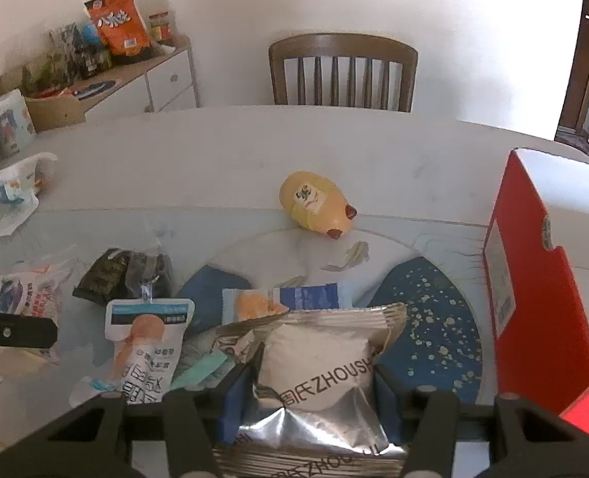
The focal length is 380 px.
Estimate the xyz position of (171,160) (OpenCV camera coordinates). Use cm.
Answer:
(-16.8, -11.1, 49.9)

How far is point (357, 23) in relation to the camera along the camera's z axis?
3.446ft

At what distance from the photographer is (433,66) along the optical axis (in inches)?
42.93

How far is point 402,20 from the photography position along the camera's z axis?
3.328 feet

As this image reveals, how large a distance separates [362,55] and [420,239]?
0.92 metres

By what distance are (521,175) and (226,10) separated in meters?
1.16

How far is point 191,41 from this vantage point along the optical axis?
115.8 cm

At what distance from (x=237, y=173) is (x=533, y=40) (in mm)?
1122

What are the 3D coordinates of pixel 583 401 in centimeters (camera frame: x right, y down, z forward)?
(12.3, 6.6, 11.6)

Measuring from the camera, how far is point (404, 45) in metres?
1.01

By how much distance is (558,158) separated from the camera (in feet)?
0.82

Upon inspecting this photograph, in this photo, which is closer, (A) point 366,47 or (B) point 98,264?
(B) point 98,264

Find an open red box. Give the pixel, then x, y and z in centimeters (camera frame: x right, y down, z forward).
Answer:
(541, 287), at (14.2, 2.4, 18.5)

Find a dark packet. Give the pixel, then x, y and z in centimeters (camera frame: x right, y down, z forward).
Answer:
[127,274], at (-13.2, 2.5, 27.9)

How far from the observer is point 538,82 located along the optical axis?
3.338 feet

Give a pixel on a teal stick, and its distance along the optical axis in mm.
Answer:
(201, 368), 242 mm

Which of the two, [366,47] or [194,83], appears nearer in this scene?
[366,47]

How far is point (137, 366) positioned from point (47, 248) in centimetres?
24.3

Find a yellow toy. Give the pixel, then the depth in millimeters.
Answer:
(316, 207), 324 millimeters

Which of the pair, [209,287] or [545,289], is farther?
[209,287]

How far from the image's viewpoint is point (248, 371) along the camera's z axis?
123 mm

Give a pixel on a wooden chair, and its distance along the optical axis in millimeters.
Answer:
(344,45), 1065 millimeters

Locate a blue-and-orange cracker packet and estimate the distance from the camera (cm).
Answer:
(280,299), 27.6 cm
